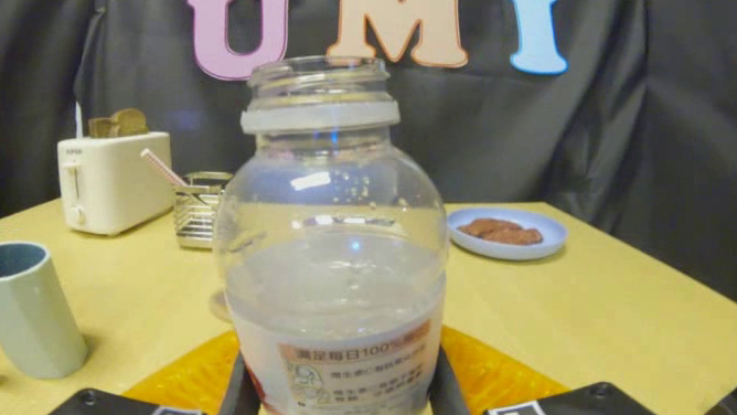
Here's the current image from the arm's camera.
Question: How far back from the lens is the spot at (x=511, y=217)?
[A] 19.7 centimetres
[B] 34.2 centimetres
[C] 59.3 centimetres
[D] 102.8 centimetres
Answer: C

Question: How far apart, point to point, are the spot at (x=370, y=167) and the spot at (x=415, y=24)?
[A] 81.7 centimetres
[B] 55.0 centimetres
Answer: A

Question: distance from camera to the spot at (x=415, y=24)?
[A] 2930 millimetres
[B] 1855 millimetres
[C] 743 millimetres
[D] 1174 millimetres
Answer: C

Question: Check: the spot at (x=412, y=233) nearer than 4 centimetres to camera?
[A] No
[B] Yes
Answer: A

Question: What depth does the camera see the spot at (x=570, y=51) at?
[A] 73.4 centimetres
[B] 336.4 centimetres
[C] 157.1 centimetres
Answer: A

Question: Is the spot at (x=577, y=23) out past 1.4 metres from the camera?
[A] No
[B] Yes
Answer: A

